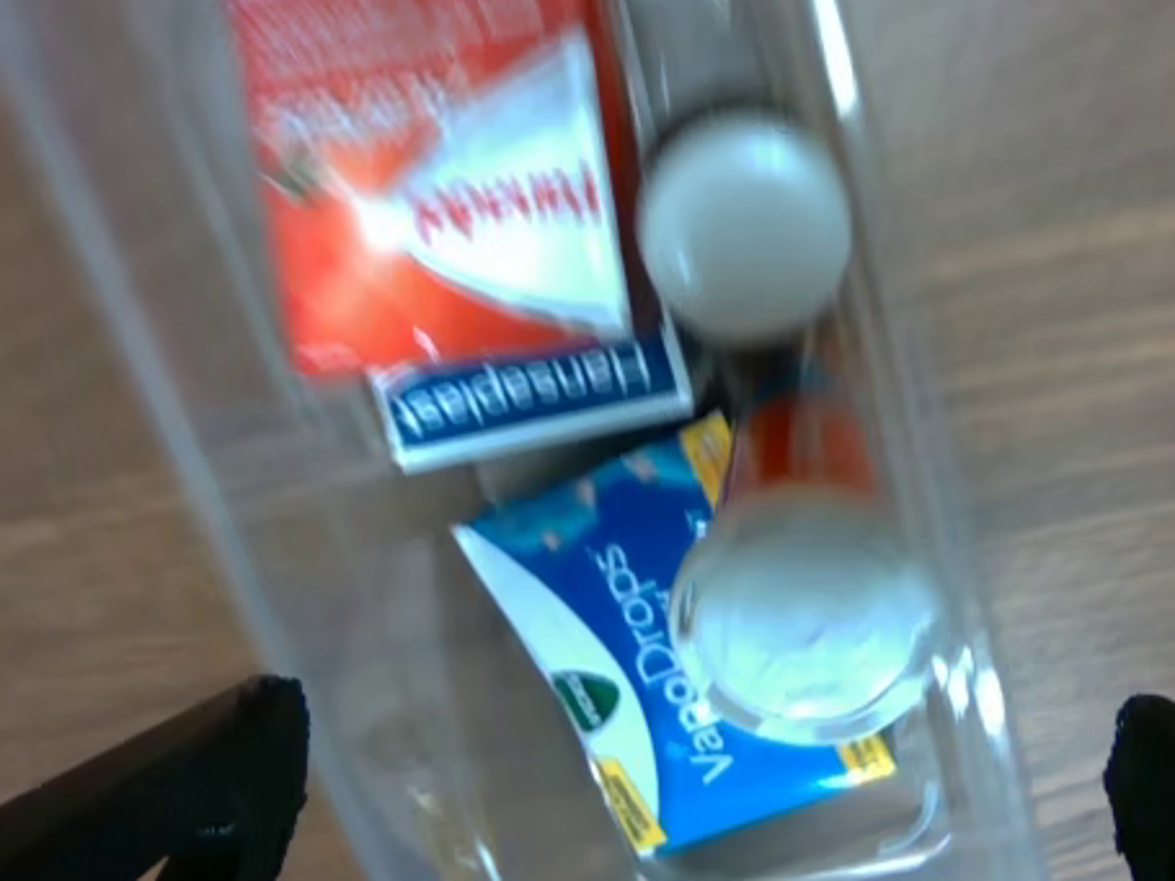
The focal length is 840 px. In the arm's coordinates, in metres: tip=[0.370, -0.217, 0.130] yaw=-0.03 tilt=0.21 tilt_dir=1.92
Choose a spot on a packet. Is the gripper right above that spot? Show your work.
Packet: at (574, 554)
Spot straight below the gripper: (740, 452)
Error right in the image: about -0.042 m
Error up in the image: about -0.028 m
Image right, in the arm's axes = (cos(yaw), sin(yaw)) = (cos(-0.03), sin(-0.03)) = (1.000, -0.030)
Image up, in the arm's axes = (-sin(yaw), cos(yaw)) = (0.030, 1.000)
Move = error right * image right + error up * image up = -0.042 * (1.000, -0.030) + (-0.028) * (0.030, 1.000) = (-0.043, -0.027) m
Target = tip + move = (0.370, -0.217) + (-0.043, -0.027) = (0.327, -0.244) m
Distance to move = sqrt((-0.043)^2 + (-0.027)^2) = 0.051 m
Lined up (within 0.02 m)? 0.051 >= 0.02, so no
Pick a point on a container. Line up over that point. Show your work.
Container: at (448, 758)
Spot straight below the gripper: (740, 452)
Error right in the image: about -0.096 m
Error up in the image: about -0.119 m
Image right, in the arm's axes = (cos(yaw), sin(yaw)) = (cos(-0.03), sin(-0.03)) = (1.000, -0.030)
Image up, in the arm's axes = (-sin(yaw), cos(yaw)) = (0.030, 1.000)
Move = error right * image right + error up * image up = -0.096 * (1.000, -0.030) + (-0.119) * (0.030, 1.000) = (-0.100, -0.116) m
Target = tip + move = (0.370, -0.217) + (-0.100, -0.116) = (0.270, -0.333) m
Distance to move = sqrt((-0.100)^2 + (-0.116)^2) = 0.153 m
Already lined up (within 0.02 m)? 0.153 >= 0.02, so no
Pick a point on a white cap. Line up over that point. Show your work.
White cap: at (745, 210)
Spot straight below the gripper: (740, 452)
Error right in the image: about 0.001 m
Error up in the image: about 0.057 m
Image right, in the arm's axes = (cos(yaw), sin(yaw)) = (cos(-0.03), sin(-0.03)) = (1.000, -0.030)
Image up, in the arm's axes = (-sin(yaw), cos(yaw)) = (0.030, 1.000)
Move = error right * image right + error up * image up = 0.001 * (1.000, -0.030) + 0.057 * (0.030, 1.000) = (0.003, 0.057) m
Target = tip + move = (0.370, -0.217) + (0.003, 0.057) = (0.373, -0.160) m
Distance to move = sqrt(0.003^2 + 0.057^2) = 0.057 m
Already lined up (within 0.02 m)? 0.057 >= 0.02, so no
